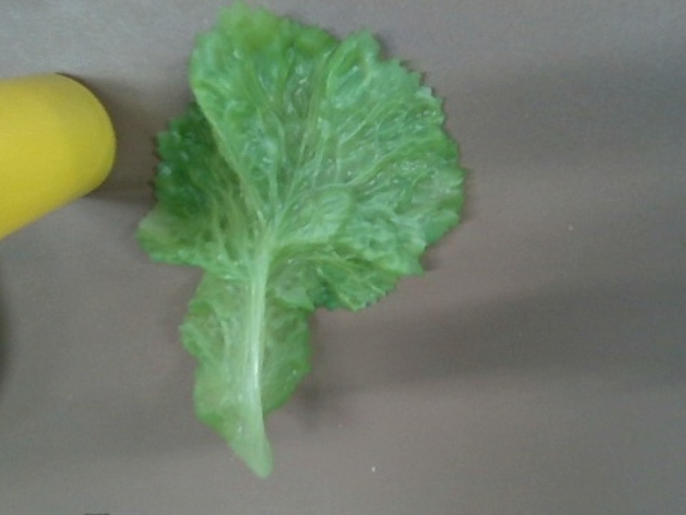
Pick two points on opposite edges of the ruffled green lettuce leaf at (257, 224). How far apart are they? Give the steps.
Real size ≈ 13.0 cm
Endpoints: (180, 326), (384, 58)
Size in the image = √((384 − 180)² + (326 − 58)²) = 337 px
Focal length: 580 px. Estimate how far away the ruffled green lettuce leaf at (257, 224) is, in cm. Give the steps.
Distance from the camera = focal length × real size ÷ size in the image = 580 × 13.0 ÷ 337 = 22.4 cm
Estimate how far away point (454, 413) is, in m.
0.271
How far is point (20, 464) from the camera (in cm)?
31.3
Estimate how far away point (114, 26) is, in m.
0.213
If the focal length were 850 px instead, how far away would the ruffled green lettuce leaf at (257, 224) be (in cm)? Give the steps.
Distance from the camera = focal length × real size ÷ size in the image = 850 × 13.0 ÷ 337 = 32.8 cm
